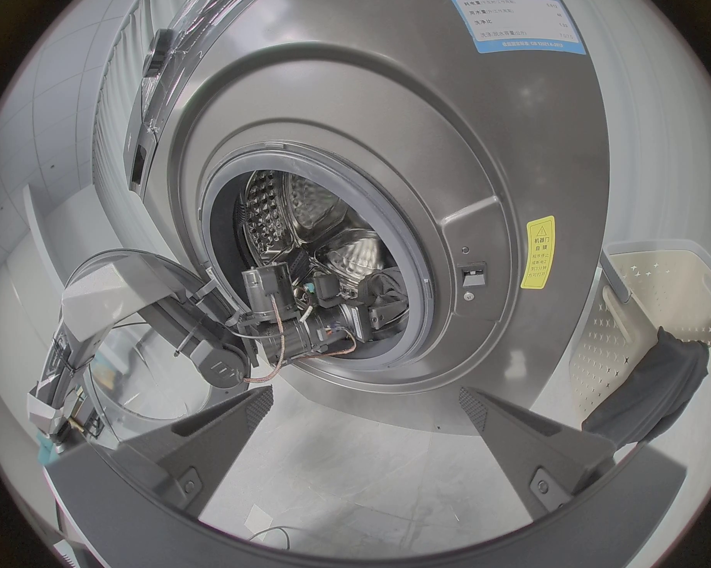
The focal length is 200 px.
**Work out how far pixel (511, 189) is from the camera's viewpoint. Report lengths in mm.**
Pixel (511, 189) sits about 90 millimetres away.

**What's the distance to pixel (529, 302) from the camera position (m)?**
I'd say 0.124 metres.

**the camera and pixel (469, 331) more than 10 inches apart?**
No.

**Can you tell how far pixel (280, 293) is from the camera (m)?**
0.226 metres.

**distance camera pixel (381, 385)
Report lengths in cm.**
The camera is 31.4 centimetres from pixel (381, 385).

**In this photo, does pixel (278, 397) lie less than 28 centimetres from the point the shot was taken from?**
No.

